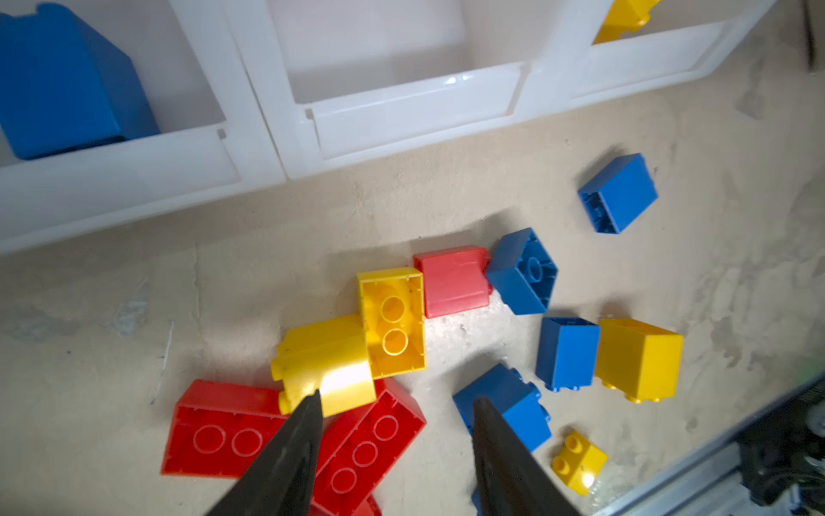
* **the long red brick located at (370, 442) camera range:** 0.151 m.
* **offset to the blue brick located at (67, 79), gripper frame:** 0.109 m to the left, then 0.092 m up, then 0.050 m forward.
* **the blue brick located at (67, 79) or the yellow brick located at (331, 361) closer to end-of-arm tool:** The yellow brick.
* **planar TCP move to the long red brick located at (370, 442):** 0.013 m to the left, then 0.064 m down.
